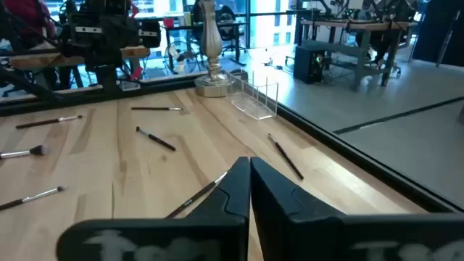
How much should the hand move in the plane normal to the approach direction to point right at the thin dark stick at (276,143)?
right by 7.3 centimetres; down by 12.4 centimetres
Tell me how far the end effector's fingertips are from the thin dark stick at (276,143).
33.5 centimetres
